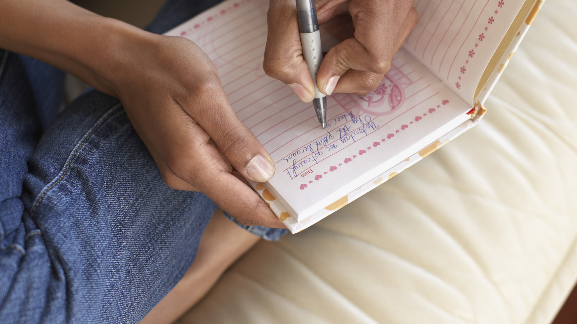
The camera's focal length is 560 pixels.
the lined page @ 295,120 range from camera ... 12.6 inches
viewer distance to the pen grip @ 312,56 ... 12.0 inches
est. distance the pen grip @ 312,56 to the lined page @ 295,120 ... 1.6 inches
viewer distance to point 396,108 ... 12.5 inches
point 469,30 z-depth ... 12.2 inches
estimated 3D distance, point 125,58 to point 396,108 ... 6.2 inches
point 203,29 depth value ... 14.2 inches
